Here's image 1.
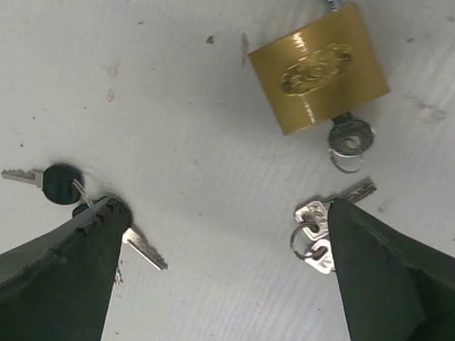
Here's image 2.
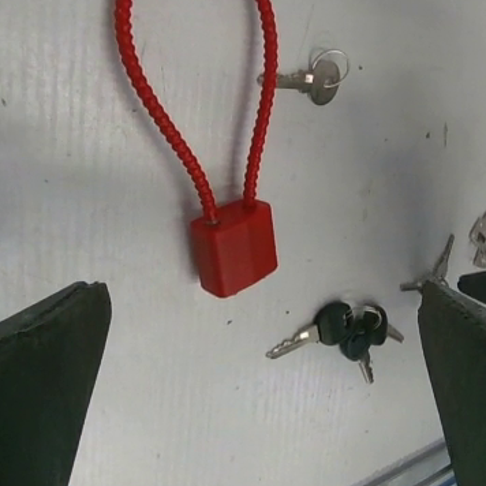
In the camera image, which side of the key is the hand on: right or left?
left

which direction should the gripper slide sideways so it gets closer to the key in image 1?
left

